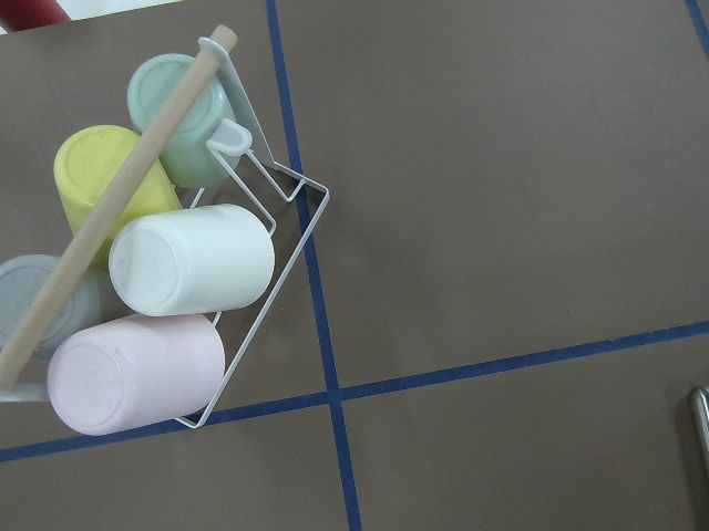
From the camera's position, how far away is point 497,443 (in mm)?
415

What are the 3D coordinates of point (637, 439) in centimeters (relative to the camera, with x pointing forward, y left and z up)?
(41.2, -22.7, -13.8)

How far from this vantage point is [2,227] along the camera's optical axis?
0.468 m

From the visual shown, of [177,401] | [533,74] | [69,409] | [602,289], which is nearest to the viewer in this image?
[69,409]

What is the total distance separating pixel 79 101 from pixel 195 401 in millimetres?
339

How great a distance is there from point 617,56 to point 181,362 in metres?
0.469

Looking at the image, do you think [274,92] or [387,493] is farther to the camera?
[274,92]

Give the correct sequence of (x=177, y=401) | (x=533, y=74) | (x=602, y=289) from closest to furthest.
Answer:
(x=177, y=401) < (x=602, y=289) < (x=533, y=74)

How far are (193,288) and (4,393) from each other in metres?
0.108

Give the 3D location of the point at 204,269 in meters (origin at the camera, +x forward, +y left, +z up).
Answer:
(0.297, 0.087, 0.000)

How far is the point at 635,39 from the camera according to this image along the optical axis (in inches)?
19.17

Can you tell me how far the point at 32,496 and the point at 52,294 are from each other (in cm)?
24.8

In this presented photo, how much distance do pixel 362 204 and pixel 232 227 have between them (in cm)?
16.1

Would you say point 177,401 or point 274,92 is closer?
point 177,401

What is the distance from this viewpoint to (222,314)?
0.444 m

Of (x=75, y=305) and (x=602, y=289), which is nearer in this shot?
(x=75, y=305)

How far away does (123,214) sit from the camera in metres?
0.302

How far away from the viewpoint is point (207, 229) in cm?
31.0

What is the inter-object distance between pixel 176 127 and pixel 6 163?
28.7 centimetres

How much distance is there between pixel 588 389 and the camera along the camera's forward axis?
1.384 ft

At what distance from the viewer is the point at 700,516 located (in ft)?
1.308

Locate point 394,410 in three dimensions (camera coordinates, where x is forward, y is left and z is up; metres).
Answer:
(0.423, -0.033, -0.117)

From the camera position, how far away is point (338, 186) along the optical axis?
466 millimetres
